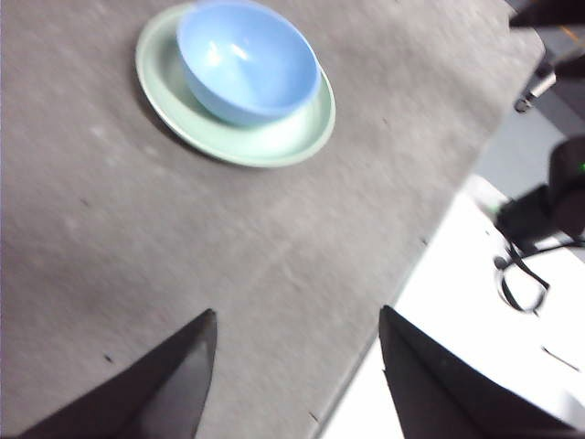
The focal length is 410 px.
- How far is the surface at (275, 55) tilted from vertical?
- Approximately 33 degrees
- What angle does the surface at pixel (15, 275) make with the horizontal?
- Approximately 0 degrees
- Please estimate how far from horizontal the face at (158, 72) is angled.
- Approximately 35 degrees
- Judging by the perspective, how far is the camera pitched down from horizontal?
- Approximately 55 degrees
